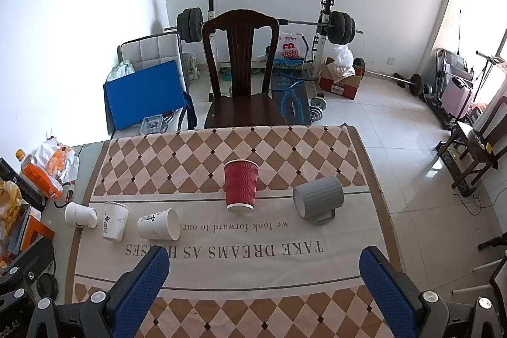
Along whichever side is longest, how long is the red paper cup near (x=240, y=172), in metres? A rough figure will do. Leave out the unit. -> 0.13
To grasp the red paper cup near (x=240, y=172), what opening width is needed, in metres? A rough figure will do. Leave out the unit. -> 0.07
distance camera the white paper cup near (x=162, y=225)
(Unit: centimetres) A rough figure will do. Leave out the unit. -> 46
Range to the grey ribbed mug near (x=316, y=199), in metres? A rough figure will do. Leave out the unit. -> 0.50
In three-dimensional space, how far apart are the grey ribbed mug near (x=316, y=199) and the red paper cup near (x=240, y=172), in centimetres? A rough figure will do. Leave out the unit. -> 19
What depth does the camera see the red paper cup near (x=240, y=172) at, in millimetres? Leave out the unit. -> 533
